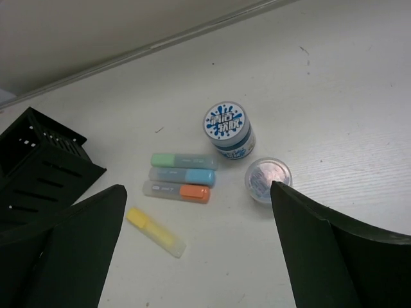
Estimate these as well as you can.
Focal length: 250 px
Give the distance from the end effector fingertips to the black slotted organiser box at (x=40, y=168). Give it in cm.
35.0 cm
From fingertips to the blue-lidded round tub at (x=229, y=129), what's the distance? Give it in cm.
20.7 cm
